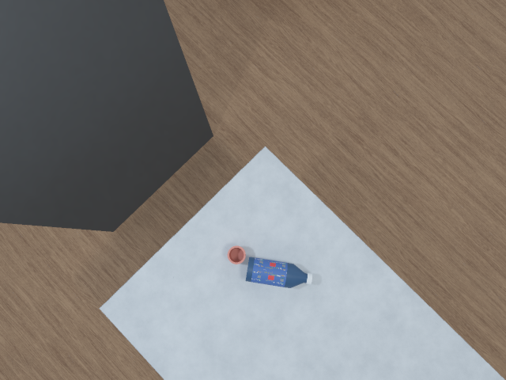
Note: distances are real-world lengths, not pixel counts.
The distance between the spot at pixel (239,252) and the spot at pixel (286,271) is 152 mm.
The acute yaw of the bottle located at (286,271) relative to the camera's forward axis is 81 degrees.
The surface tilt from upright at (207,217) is 90 degrees.
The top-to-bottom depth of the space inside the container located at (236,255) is 50 mm.
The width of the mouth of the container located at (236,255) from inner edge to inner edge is 40 mm.
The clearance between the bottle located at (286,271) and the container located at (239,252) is 10 mm.
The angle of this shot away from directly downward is 8 degrees.
